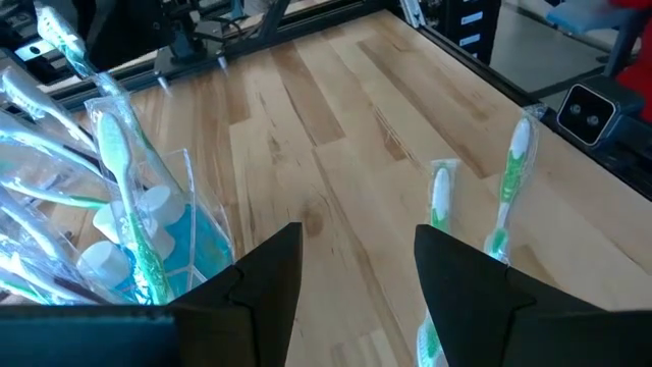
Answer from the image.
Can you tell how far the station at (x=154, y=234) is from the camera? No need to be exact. 8 inches.
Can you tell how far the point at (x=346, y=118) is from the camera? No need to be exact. 16 inches.
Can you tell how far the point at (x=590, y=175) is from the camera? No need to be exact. 11 inches.
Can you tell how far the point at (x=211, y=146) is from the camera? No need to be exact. 16 inches.
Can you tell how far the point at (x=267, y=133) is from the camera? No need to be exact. 16 inches.
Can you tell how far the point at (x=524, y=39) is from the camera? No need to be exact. 79 inches.
